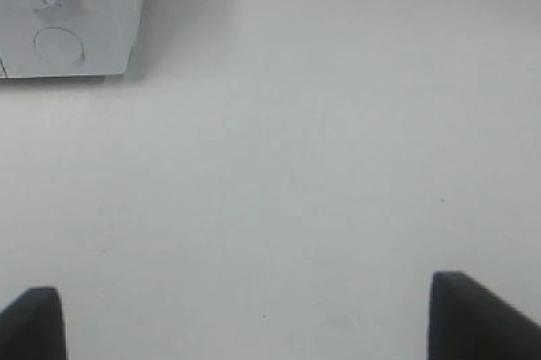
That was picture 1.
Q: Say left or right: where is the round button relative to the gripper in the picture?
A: left
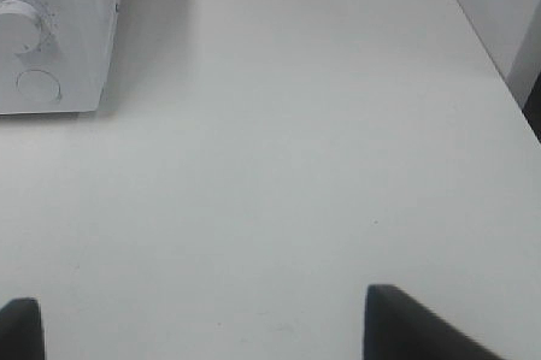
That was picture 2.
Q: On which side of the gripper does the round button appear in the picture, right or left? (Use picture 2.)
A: left
